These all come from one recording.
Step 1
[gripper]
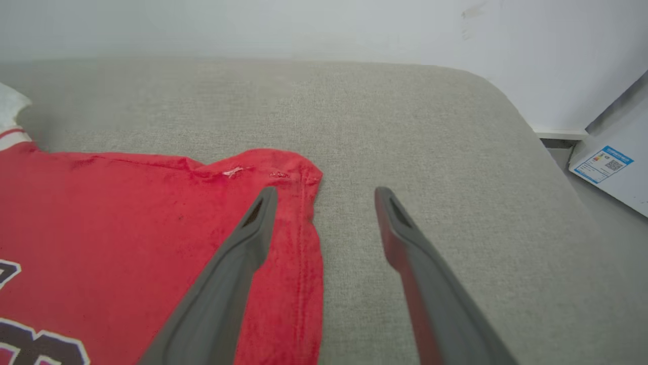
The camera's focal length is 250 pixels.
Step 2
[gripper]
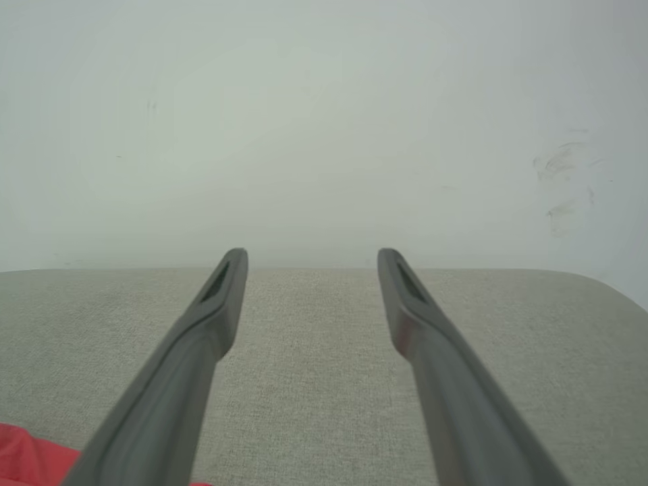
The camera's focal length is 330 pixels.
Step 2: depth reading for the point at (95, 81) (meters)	0.604
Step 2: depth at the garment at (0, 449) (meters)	0.240
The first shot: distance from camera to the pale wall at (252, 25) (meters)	0.499
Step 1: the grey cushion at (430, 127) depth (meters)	0.284
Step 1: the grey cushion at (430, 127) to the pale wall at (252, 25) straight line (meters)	0.425
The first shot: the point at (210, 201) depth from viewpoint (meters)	0.201
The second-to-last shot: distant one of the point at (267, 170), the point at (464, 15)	point at (464, 15)
